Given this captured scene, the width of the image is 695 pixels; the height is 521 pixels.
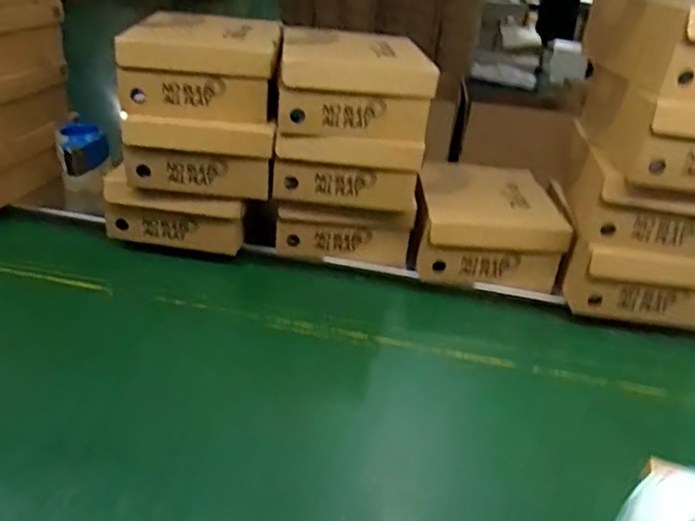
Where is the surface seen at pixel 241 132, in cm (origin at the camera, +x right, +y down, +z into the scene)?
(-16.5, -19.9, 100.0)

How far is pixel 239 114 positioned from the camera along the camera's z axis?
1.041 meters

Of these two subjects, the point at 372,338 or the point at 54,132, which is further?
the point at 54,132

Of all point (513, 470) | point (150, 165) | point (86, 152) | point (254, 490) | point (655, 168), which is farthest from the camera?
point (86, 152)

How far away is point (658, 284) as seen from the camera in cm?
104.7

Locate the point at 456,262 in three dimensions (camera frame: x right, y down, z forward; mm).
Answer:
(188, 4, 1108)

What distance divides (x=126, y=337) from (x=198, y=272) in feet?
0.964

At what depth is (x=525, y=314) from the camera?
1112mm

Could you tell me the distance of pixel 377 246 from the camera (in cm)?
114.6

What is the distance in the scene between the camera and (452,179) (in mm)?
1292

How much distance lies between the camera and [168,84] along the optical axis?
1.006 m

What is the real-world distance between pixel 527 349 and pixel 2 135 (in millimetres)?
957

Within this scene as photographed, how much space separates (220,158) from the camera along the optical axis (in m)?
1.027

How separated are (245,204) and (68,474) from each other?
1.770ft

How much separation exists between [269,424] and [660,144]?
67.4cm

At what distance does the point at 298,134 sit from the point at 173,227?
28.2 centimetres

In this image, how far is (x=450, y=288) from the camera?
1.156 metres

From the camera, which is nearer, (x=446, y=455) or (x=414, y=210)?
(x=446, y=455)

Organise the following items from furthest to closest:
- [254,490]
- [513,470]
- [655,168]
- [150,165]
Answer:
1. [150,165]
2. [655,168]
3. [513,470]
4. [254,490]

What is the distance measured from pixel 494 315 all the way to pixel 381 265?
218 mm

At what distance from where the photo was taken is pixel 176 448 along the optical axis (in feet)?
2.466

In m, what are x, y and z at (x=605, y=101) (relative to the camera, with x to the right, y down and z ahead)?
(0.437, -0.270, 1.093)

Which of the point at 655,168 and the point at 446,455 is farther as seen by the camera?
the point at 655,168
